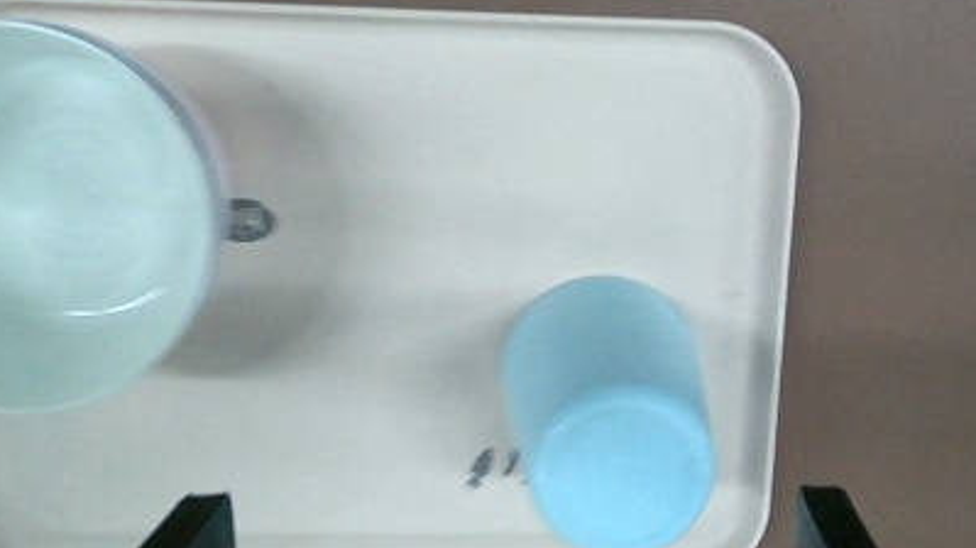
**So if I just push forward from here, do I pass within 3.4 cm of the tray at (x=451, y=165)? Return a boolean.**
false

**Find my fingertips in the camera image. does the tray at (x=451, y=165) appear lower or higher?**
In the camera image, the tray at (x=451, y=165) appears higher than the fingertips.

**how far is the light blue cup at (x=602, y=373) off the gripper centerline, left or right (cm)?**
Should be 1.7 cm right.

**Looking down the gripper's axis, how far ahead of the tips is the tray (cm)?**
Roughly 18.2 cm.

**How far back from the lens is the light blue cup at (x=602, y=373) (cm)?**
The camera is 29.0 cm from the light blue cup at (x=602, y=373).

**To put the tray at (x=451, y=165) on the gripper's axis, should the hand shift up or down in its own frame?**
To aim directly at the tray at (x=451, y=165), the end effector must shift, in its own frame, up.

